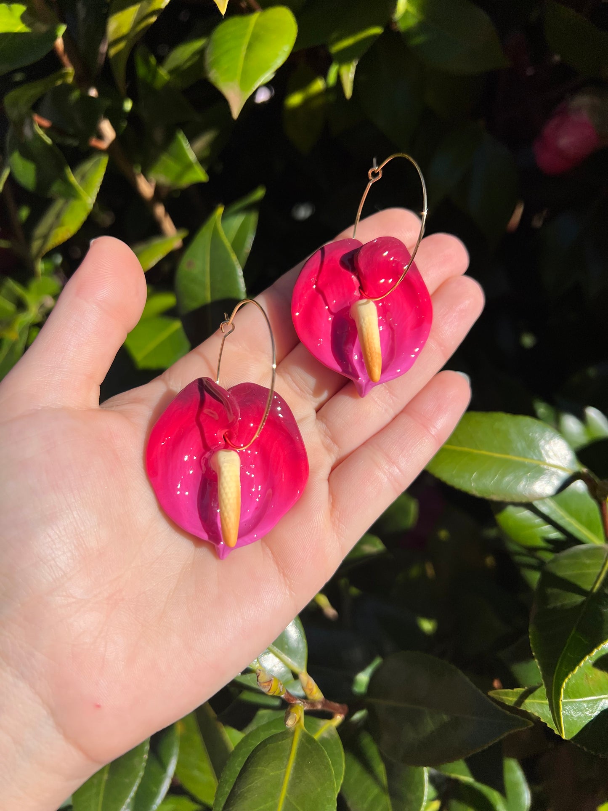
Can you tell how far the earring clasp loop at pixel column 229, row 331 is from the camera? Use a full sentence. Relative to the camera, the earring clasp loop at pixel column 229, row 331 sits at a depth of 237 millimetres.
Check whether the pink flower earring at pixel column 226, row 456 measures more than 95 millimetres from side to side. No.
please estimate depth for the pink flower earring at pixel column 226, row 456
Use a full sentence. The z-distance from the camera to the pink flower earring at pixel column 226, row 456 is 208 millimetres.
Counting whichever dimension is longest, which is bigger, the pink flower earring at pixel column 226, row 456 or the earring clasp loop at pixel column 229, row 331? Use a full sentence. Comparing the real dimensions of the pink flower earring at pixel column 226, row 456 and the earring clasp loop at pixel column 229, row 331, the bigger is the pink flower earring.
